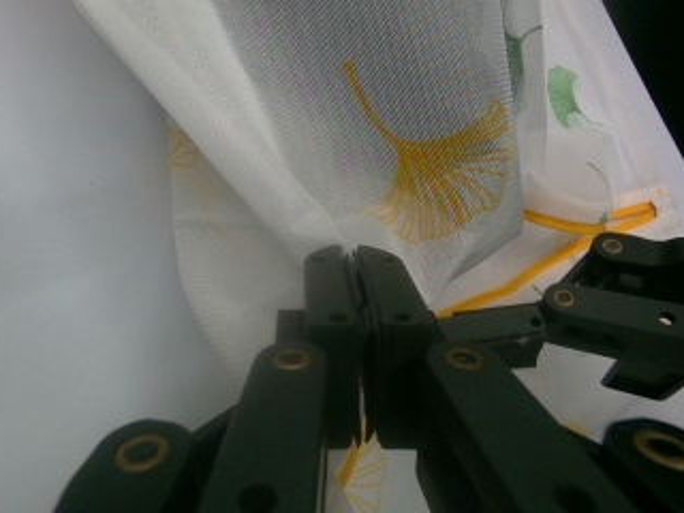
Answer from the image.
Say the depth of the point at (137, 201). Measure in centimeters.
around 15.1 centimeters
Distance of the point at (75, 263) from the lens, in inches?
around 5.4 inches
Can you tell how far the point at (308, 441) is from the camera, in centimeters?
around 5.5 centimeters
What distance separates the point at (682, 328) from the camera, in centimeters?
around 12.6 centimeters
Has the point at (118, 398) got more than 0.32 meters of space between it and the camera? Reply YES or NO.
NO
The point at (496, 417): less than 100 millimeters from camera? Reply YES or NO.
YES
